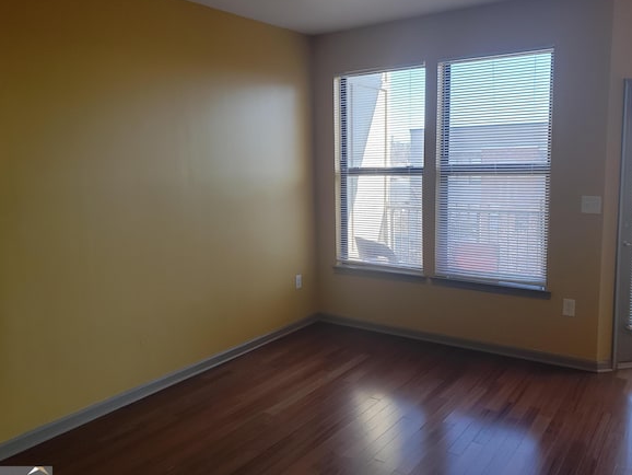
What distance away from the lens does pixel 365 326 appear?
4588mm

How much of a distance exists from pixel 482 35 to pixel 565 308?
6.65 ft

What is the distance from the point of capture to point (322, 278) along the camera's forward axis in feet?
15.8

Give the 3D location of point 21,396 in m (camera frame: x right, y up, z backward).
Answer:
(-1.54, -0.83, -2.73)

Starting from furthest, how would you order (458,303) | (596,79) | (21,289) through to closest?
1. (458,303)
2. (596,79)
3. (21,289)

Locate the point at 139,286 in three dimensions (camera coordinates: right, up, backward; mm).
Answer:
(-1121, -308, -3290)

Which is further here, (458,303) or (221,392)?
(458,303)

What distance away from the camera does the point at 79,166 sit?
2901 millimetres

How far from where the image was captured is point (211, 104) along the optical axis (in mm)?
3650

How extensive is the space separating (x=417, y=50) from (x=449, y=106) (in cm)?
52

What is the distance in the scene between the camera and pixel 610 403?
307 centimetres

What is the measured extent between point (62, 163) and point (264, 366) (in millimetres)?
1956

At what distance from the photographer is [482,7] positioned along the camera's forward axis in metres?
3.65

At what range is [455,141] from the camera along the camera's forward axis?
155 inches

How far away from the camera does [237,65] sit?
3.82 meters

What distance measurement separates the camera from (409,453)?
2613 millimetres

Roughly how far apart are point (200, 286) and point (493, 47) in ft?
8.86

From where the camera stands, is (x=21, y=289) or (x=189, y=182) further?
(x=189, y=182)

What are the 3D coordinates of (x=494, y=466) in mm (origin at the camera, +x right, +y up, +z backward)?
(860, -1101, -2479)

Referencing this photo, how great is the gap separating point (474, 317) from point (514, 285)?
1.37 feet

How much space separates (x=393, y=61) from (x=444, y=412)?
267 cm

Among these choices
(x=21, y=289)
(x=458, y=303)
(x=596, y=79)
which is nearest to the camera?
(x=21, y=289)

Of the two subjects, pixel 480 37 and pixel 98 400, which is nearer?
pixel 98 400
